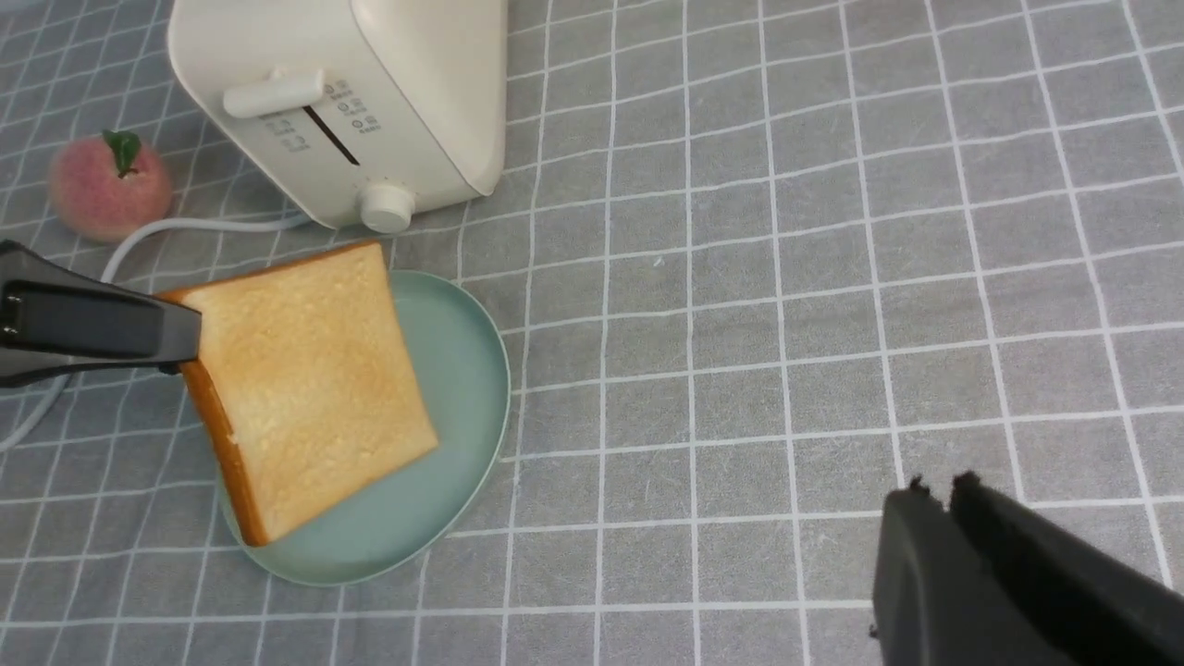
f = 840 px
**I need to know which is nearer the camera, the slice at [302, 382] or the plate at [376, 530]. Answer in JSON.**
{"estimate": "slice"}

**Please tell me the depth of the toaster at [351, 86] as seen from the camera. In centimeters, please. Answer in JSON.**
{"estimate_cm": 42.3}

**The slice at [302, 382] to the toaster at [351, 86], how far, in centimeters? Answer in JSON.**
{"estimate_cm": 15.6}

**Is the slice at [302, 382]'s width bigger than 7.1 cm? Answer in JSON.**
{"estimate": true}

